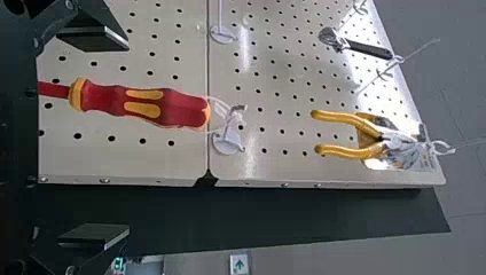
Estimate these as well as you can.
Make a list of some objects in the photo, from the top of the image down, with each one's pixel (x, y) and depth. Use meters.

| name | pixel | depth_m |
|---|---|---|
| white adhesive hook | [219, 32] | 0.355 |
| black handled wrench | [328, 36] | 0.372 |
| metal pegboard | [167, 39] | 0.323 |
| metal pegboard | [277, 65] | 0.377 |
| yellow handled pliers | [386, 141] | 0.301 |

